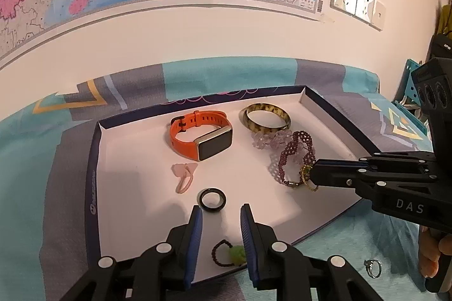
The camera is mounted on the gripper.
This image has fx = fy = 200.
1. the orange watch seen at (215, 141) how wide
Approximately 6.2 centimeters.
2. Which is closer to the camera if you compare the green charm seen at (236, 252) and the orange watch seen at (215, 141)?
The green charm.
